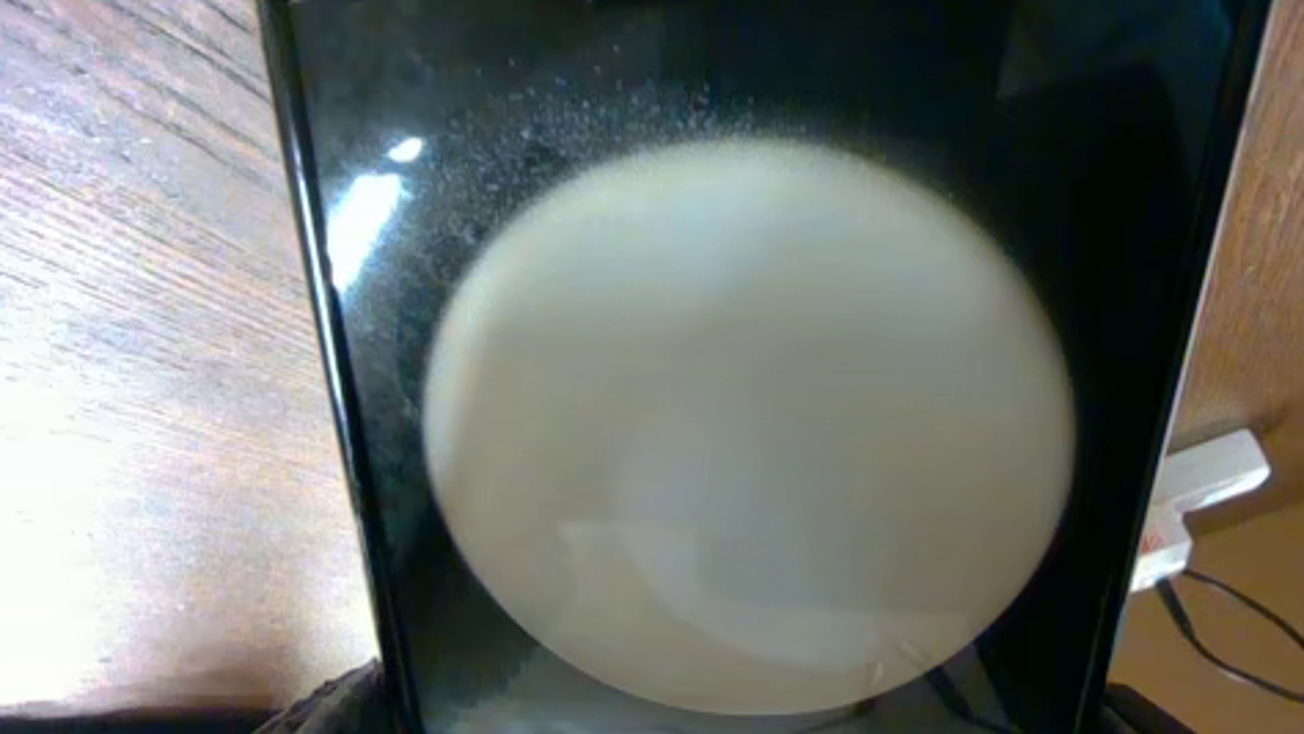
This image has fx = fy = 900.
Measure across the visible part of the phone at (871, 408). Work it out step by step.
Real size ≈ 7.0 cm
Edges: (334, 408), (1173, 408)
Size in the image = 1173 - 334 = 839 px
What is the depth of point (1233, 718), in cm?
79.1
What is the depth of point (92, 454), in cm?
20.7
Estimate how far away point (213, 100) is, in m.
0.132
